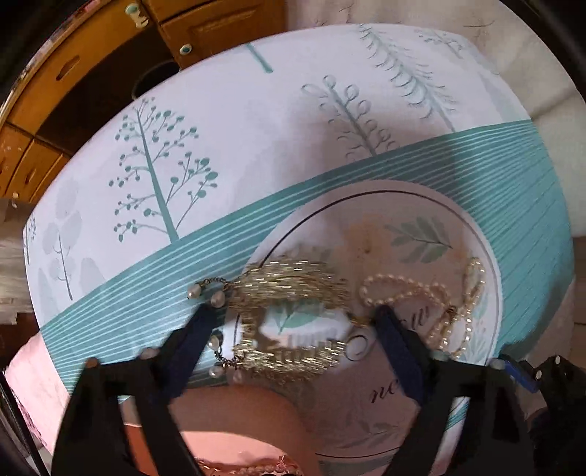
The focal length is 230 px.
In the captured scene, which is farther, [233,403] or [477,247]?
[477,247]

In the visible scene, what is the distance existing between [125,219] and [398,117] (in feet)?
0.633

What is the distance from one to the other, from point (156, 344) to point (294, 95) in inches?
7.12

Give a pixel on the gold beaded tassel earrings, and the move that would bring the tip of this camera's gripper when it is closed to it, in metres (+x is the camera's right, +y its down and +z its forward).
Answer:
(289, 310), offset (-0.001, -0.002, -0.016)

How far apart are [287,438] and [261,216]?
11.5 centimetres

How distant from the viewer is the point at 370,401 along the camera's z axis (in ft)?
0.365

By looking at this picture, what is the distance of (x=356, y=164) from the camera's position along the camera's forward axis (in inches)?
4.64

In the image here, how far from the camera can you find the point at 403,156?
0.118 metres

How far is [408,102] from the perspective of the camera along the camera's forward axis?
12.0 centimetres

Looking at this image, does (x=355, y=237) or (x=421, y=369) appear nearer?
(x=421, y=369)

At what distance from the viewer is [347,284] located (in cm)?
11.4

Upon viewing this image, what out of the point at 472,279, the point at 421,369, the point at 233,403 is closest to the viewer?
the point at 421,369

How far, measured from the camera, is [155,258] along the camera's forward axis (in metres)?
0.116

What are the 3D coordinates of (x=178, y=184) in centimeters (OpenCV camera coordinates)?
(-6.7, -3.7, 11.8)

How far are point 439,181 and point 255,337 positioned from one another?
0.145 metres

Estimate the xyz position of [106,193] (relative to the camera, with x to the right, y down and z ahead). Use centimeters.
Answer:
(-13.5, -4.0, 11.9)

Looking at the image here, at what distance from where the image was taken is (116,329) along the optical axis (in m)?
0.115

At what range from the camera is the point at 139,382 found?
53 mm
